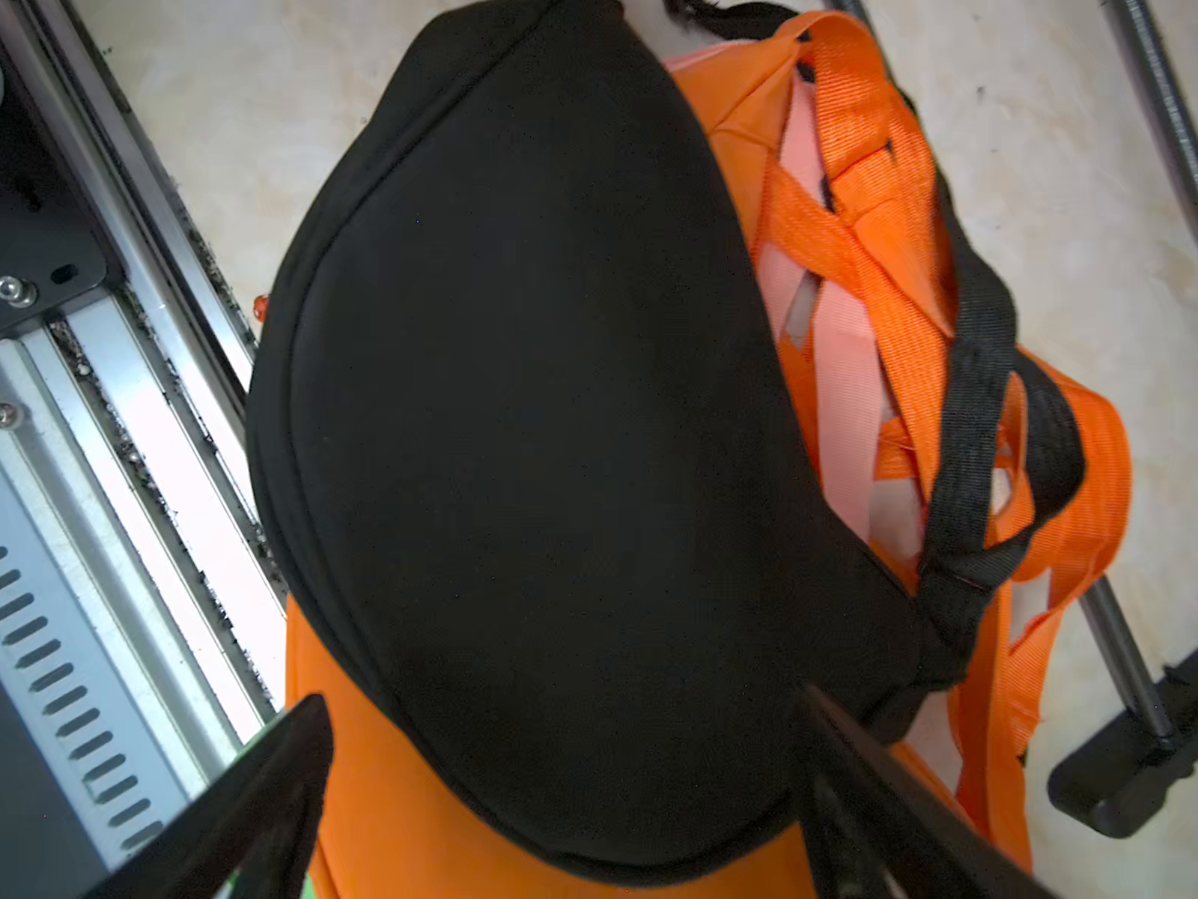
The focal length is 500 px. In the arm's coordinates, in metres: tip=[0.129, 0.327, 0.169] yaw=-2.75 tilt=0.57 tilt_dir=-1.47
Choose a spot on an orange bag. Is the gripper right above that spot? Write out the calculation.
Orange bag: pixel (403, 840)
Spot straight below the gripper: (495, 576)
Offset right in the picture ≈ -0.032 m
Offset up in the picture ≈ -0.045 m
Picture right, in the arm's axes = (cos(yaw), sin(yaw)) = (cos(-2.75), sin(-2.75)) = (-0.924, -0.382)
Picture up, in the arm's axes = (-sin(yaw), cos(yaw)) = (0.382, -0.924)
Move = offset right × picture right + offset up × picture up = -0.032 × (-0.924, -0.382) + (-0.045) × (0.382, -0.924) = (0.012, 0.054) m
New position = tip + move = (0.129, 0.327) + (0.012, 0.054) = (0.141, 0.381) m
Length of the move = √(0.012² + 0.054²) = 0.055 m
Lined up (within 0.02 m)? 0.055 ≥ 0.02, so no
